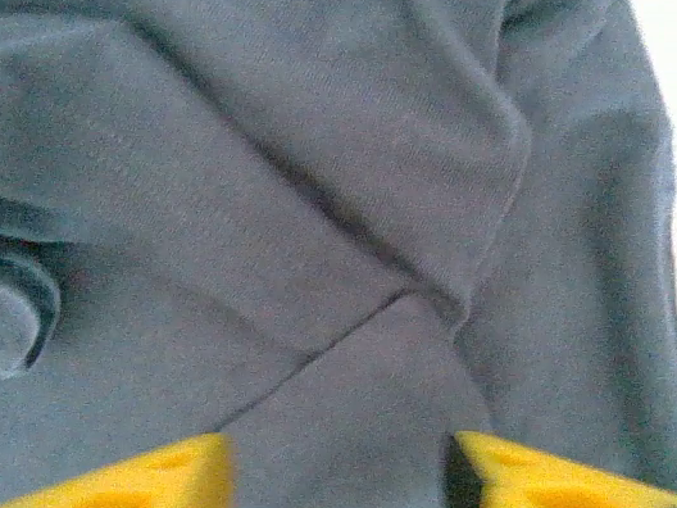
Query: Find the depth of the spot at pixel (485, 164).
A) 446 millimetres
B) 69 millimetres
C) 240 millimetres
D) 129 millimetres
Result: D)
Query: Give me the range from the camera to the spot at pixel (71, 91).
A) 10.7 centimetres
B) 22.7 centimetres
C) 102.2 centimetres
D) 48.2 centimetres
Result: A)
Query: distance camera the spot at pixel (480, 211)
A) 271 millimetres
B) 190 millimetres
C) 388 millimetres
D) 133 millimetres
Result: D)
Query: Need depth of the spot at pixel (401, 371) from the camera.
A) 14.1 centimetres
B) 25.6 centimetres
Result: A)
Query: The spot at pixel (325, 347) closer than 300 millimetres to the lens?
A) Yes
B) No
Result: A)
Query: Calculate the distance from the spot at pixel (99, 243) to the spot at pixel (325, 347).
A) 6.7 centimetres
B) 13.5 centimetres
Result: A)
